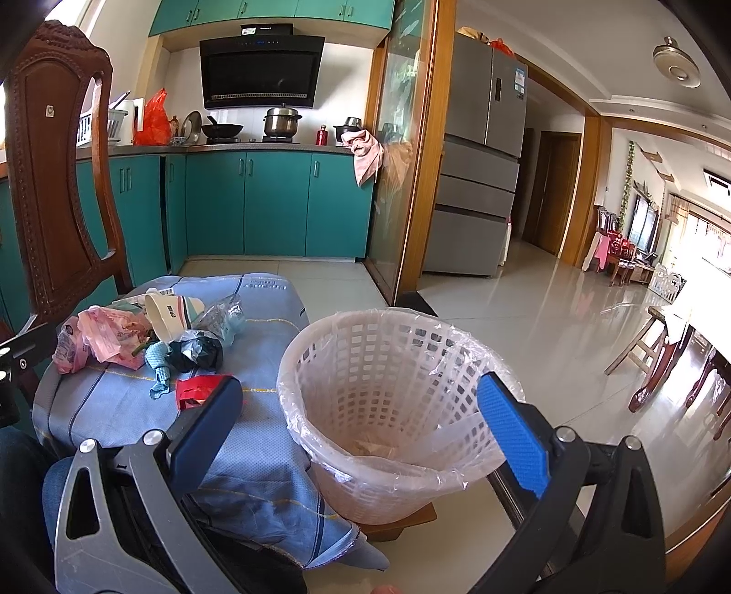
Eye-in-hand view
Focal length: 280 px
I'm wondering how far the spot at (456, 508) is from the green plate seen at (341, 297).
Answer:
Not in this picture
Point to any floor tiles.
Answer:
(570, 320)
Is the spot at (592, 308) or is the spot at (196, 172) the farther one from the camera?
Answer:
The spot at (592, 308)
